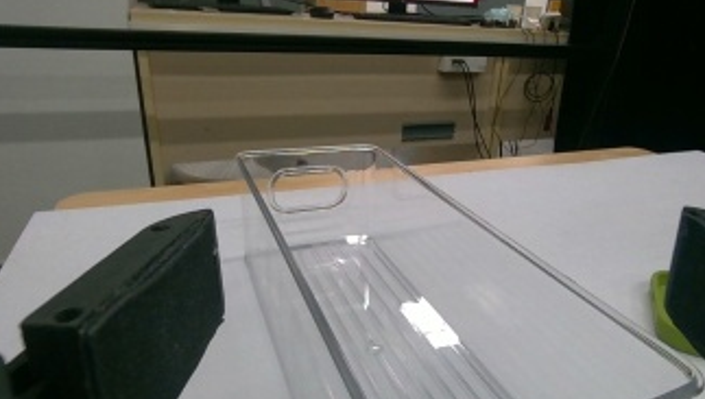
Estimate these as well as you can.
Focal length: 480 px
What's the camera's distance to the spot at pixel column 145, row 90? I need it in millimetres. Tell me briefly.

Depth: 1323 millimeters.

What is the depth value of the tray near column 452, row 339? I need it in millimetres. Tell me briefly.

Somewhere near 255 millimeters.

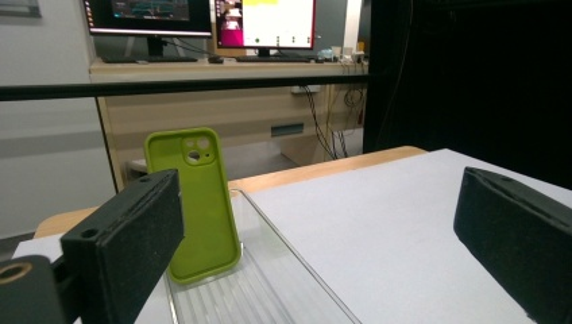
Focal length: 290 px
What's the camera's distance to the wooden desk near column 223, row 101? I need it in millimetres. Tell me briefly.

Depth: 1463 millimeters.

What is the depth value of the spot at pixel column 279, row 138? I need it in millimetres. Tell me briefly.

Somewhere near 1699 millimeters.

